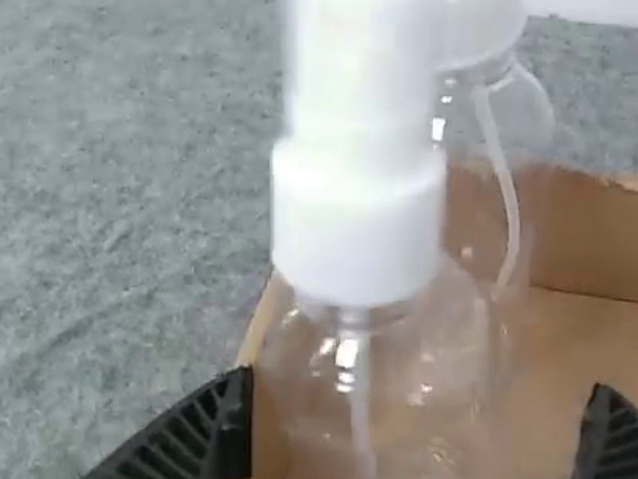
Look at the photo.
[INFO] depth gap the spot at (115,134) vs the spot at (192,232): 1.6 inches.
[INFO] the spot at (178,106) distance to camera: 12.0 inches.
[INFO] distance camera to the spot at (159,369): 8.6 inches.
